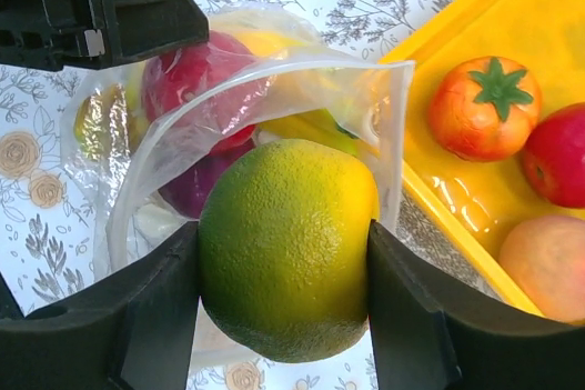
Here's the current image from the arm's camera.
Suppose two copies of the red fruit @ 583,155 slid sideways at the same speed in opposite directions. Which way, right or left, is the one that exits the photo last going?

left

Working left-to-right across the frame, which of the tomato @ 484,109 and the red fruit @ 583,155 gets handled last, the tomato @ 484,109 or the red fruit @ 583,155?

the red fruit

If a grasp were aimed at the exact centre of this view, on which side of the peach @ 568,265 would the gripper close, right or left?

left

